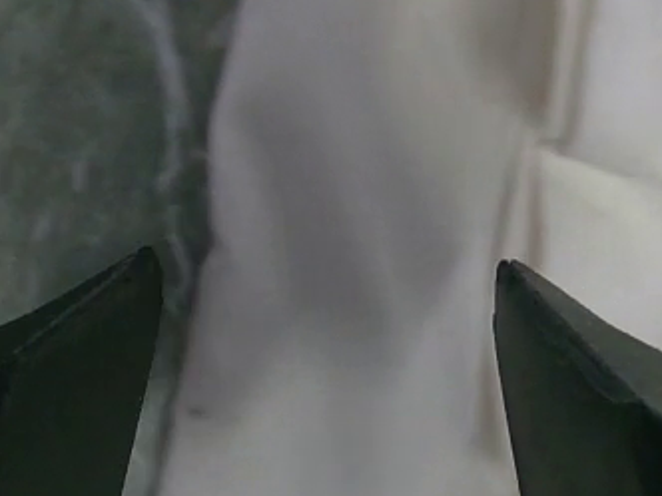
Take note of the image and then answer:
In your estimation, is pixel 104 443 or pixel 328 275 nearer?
pixel 104 443

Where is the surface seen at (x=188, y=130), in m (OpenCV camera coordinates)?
(-0.028, -0.023, 0.151)

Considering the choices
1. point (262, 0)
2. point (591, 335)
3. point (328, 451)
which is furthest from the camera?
point (328, 451)

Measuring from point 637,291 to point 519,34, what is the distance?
0.073m

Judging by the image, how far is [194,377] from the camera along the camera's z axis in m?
0.162

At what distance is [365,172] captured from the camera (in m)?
0.163

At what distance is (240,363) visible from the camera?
6.45 inches

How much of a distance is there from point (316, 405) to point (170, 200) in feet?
0.179

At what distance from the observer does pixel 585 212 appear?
0.184m

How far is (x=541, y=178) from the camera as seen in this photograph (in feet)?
0.584

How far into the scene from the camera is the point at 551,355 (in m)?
0.108

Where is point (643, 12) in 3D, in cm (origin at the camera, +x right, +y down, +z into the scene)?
(7.3, -5.5, 17.6)

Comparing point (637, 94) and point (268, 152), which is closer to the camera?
point (268, 152)

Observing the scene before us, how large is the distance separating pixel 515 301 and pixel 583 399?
41 mm

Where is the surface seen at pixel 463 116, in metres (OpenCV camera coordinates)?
(0.029, -0.029, 0.168)

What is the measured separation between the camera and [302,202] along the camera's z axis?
0.526 feet

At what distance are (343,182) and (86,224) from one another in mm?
51

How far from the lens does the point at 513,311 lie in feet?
0.443

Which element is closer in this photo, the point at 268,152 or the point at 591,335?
the point at 591,335

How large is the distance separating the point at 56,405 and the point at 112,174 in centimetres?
5.7

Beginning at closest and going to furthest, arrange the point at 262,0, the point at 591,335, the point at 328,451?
the point at 591,335
the point at 262,0
the point at 328,451

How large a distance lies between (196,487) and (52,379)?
0.073 meters

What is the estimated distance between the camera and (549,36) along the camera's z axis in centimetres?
17.0
